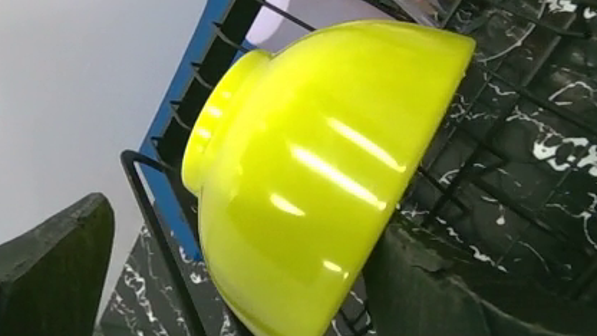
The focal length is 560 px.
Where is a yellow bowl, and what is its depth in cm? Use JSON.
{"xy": [319, 170], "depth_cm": 12.1}
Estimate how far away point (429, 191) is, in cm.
44.8
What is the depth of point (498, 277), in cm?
9.0
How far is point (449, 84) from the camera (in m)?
0.117
